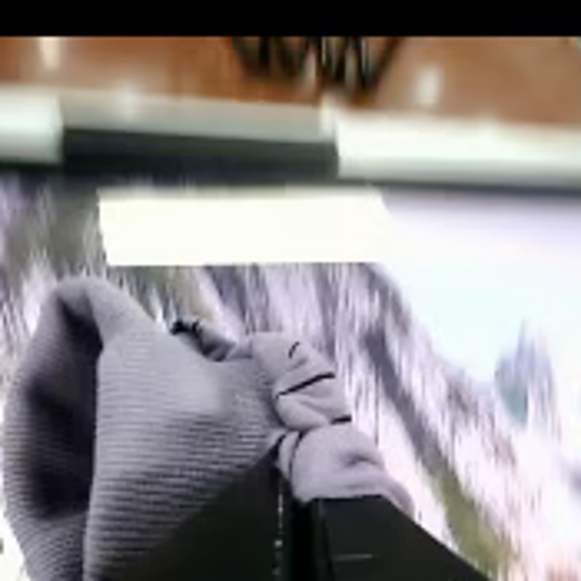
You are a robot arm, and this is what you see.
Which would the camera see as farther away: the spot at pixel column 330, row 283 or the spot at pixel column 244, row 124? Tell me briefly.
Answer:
The spot at pixel column 244, row 124 is farther.
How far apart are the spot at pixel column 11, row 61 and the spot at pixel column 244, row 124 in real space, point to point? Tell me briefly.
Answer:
Around 21.8cm, point to point.
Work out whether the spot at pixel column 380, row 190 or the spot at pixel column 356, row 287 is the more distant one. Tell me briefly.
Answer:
The spot at pixel column 380, row 190 is deeper.
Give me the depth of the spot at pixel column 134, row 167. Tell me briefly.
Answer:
I'd say 68.4cm.
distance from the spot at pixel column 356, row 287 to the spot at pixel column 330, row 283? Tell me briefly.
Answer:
Around 2.2cm, point to point.
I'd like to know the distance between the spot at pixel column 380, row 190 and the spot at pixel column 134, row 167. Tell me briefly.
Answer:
About 23.1cm.
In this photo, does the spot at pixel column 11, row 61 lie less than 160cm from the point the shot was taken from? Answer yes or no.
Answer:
Yes.
